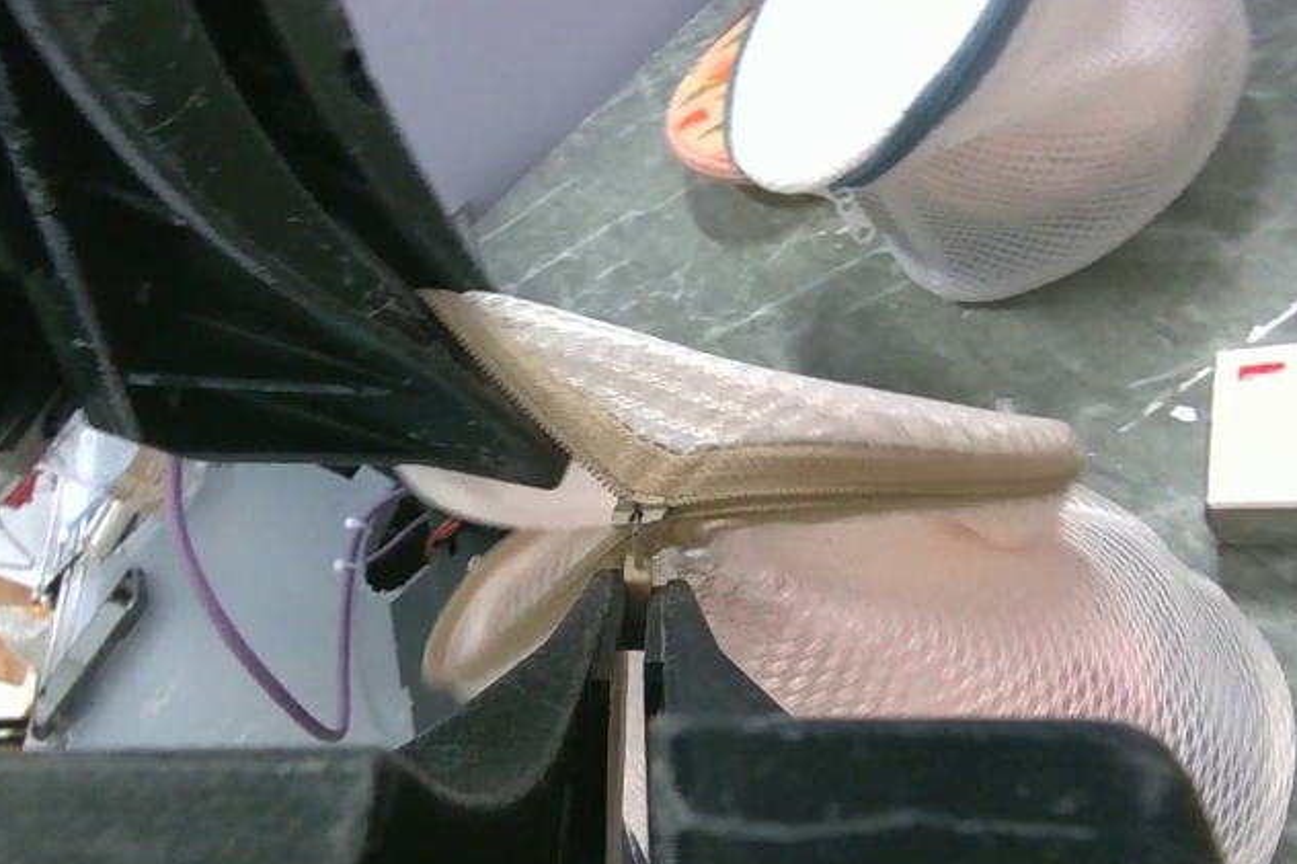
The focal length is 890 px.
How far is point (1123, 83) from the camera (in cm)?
28.6
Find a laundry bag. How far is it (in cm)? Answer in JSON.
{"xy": [1000, 120], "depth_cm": 28.6}
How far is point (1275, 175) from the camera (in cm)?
33.5
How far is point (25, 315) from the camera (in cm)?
14.3
